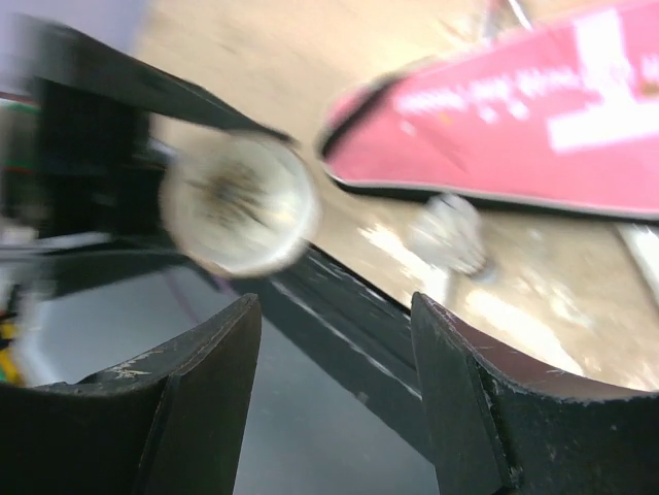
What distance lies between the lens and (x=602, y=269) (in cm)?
33.1

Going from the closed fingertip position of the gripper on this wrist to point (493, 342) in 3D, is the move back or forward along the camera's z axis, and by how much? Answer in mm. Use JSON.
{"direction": "back", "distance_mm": 53}

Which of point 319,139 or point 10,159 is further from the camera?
point 319,139

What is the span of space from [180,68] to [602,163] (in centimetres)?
54.9

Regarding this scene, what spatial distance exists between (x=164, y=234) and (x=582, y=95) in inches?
12.33

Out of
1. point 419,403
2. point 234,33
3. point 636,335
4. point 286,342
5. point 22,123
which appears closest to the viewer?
point 22,123

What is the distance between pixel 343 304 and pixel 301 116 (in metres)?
0.226

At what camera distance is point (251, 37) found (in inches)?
20.26

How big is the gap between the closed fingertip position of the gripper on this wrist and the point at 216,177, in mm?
83

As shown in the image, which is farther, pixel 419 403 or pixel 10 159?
pixel 419 403

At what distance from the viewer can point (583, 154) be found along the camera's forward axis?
30.3 centimetres

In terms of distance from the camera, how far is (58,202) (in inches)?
7.59

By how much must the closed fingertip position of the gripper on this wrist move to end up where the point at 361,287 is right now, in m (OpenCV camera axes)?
(0.028, 0.018, 0.291)

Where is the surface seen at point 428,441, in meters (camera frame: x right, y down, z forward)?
(0.091, 0.187, 0.401)

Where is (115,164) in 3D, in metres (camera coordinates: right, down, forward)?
(-0.115, -0.046, 0.208)

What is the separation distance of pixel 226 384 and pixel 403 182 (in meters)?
0.309

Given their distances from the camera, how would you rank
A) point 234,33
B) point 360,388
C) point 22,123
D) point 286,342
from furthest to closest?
point 234,33 > point 286,342 > point 360,388 > point 22,123

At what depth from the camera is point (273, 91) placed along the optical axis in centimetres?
49.8

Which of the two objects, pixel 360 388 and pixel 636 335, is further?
pixel 360 388

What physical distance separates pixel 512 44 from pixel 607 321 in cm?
24.1

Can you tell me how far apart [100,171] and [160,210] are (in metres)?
0.044

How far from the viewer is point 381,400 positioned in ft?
1.399

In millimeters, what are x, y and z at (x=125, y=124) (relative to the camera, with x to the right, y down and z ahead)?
(-109, -66, 206)

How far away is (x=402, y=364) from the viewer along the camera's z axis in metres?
0.416

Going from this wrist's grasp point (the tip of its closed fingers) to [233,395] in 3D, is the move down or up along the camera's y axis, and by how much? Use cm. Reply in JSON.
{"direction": "down", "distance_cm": 2.1}

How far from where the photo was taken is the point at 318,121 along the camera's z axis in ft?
1.530

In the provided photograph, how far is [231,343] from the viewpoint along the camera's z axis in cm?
10.7
